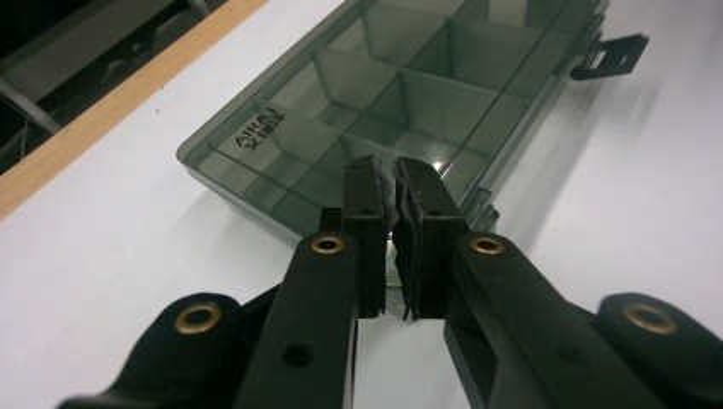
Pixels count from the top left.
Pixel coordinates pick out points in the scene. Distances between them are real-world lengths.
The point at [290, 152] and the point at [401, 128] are seven centimetres apart.
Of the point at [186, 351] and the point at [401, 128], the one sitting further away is the point at [401, 128].
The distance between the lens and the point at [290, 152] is seventeen centimetres.
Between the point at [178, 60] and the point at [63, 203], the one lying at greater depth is the point at [178, 60].
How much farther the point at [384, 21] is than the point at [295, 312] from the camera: seventeen centimetres.
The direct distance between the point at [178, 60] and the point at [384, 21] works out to twenty-five centimetres.
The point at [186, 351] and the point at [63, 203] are twenty-six centimetres apart.
